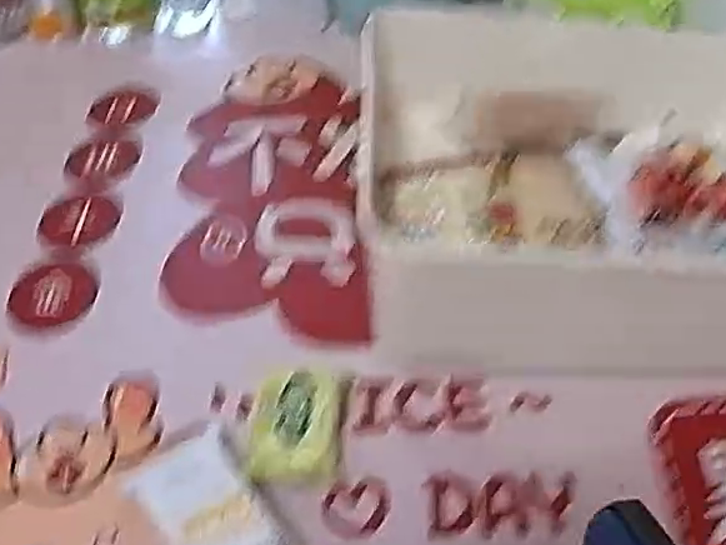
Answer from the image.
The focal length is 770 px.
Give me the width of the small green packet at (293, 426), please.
4.4 cm.
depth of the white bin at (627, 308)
32.6 cm.
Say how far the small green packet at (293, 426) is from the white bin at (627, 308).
16.4 cm.
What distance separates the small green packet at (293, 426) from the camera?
34.3 cm.
